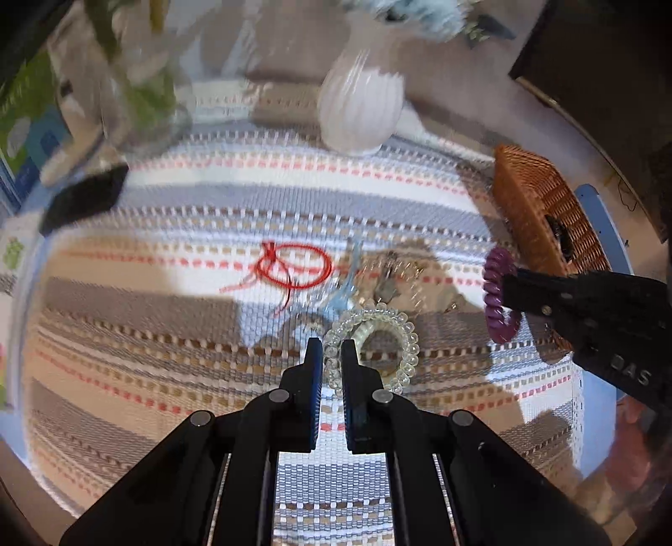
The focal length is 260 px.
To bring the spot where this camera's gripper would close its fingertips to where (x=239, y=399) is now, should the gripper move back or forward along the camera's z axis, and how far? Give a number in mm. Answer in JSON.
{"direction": "forward", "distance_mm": 22}

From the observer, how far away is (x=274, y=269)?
0.643 feet

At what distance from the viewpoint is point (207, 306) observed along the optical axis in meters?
0.175

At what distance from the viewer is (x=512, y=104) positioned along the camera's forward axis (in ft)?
0.874

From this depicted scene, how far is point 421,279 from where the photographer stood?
0.699ft

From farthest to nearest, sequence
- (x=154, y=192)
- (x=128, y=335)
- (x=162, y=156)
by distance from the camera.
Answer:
1. (x=162, y=156)
2. (x=154, y=192)
3. (x=128, y=335)

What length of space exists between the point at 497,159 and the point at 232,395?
34.9 centimetres

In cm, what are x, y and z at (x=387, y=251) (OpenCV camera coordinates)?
(4.5, -2.4, 21.8)

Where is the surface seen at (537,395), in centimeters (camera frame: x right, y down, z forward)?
(20.6, 11.8, 18.1)

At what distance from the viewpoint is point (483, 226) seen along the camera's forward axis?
10.04 inches

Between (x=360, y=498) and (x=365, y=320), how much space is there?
13.3 centimetres

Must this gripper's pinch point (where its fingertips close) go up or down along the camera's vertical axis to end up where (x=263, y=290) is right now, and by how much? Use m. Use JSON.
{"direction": "up", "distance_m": 0.026}

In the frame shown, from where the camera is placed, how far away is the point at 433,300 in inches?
8.12

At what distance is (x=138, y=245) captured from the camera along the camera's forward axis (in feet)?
0.604

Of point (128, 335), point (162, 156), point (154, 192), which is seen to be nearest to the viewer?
point (128, 335)

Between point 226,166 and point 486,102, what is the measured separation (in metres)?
0.387

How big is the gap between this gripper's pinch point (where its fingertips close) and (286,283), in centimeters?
7.8

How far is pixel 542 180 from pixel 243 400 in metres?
0.480

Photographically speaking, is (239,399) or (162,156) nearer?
(239,399)

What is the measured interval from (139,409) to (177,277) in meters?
0.111

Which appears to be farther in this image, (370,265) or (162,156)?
(162,156)

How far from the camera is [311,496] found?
0.428 feet

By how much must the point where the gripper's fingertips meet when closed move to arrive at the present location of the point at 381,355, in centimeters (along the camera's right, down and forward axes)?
(3.2, 1.7, 3.7)

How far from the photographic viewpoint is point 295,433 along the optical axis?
0.067 meters

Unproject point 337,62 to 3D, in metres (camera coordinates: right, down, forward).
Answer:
(0.002, -0.191, 0.168)

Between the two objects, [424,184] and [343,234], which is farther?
[424,184]

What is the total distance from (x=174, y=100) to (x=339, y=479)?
1.521ft
